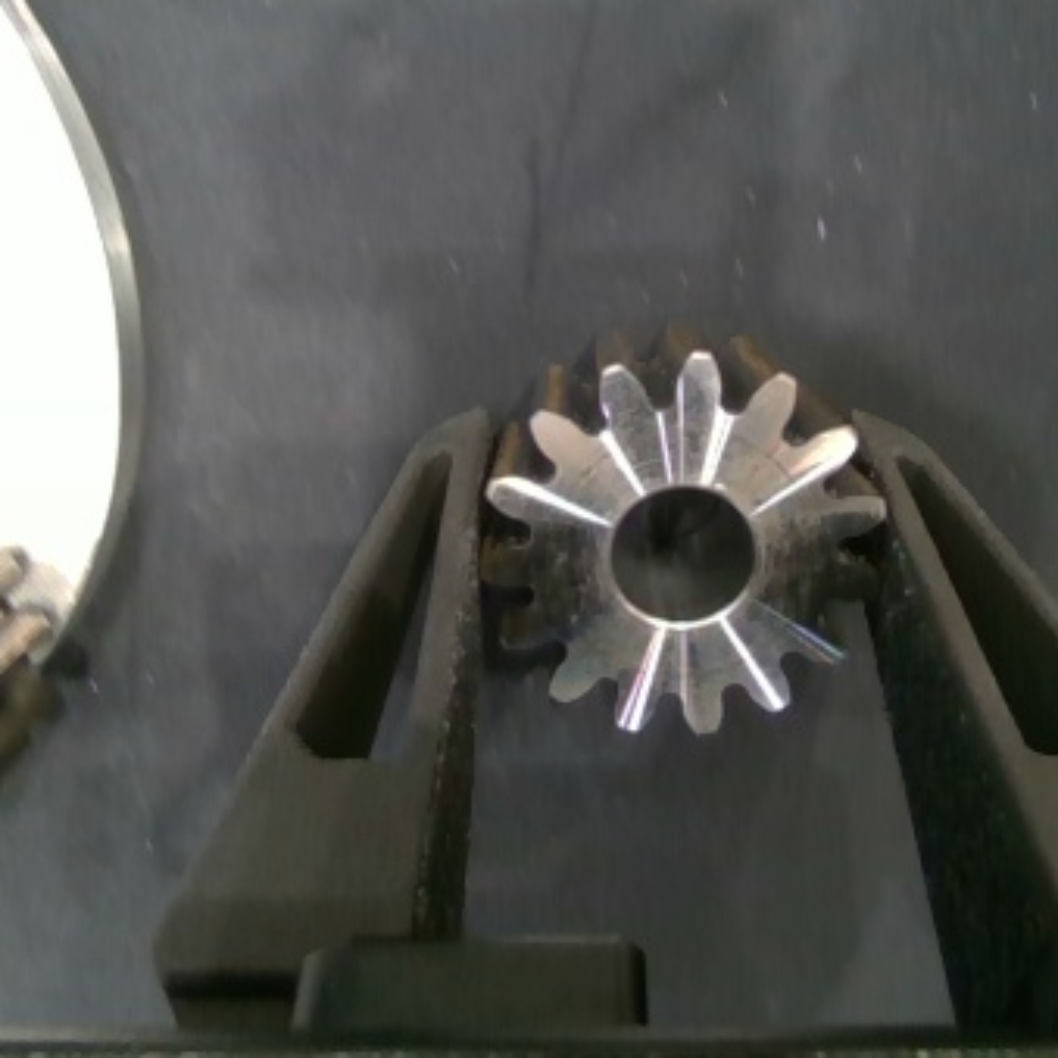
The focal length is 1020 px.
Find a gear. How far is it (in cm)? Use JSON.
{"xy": [697, 578], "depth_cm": 10.6}
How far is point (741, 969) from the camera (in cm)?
15.3
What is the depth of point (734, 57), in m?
0.111
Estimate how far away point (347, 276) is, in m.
0.118
